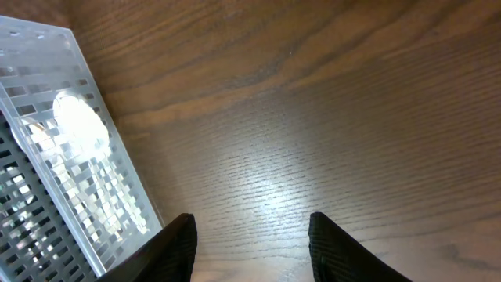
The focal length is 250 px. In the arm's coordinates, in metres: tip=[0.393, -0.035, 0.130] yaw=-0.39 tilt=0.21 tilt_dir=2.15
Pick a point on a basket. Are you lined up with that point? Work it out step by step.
Basket: at (47, 180)
Going straight down, the gripper lands at: (277, 132)
Gap right in the picture ≈ -0.167 m
Gap up in the picture ≈ -0.025 m
Picture right, in the arm's axes = (cos(yaw), sin(yaw)) = (cos(-0.39), sin(-0.39)) = (0.925, -0.380)
Picture up, in the arm's axes = (-sin(yaw), cos(yaw)) = (0.380, 0.925)
Move = gap right × picture right + gap up × picture up = -0.167 × (0.925, -0.380) + (-0.025) × (0.380, 0.925) = (-0.164, 0.040) m
Goal = tip + move = (0.393, -0.035) + (-0.164, 0.040) = (0.229, 0.005) m
Length of the move = √((-0.164)² + 0.040²) = 0.169 m
Lined up (within 0.02 m)? 0.169 ≥ 0.02, so no
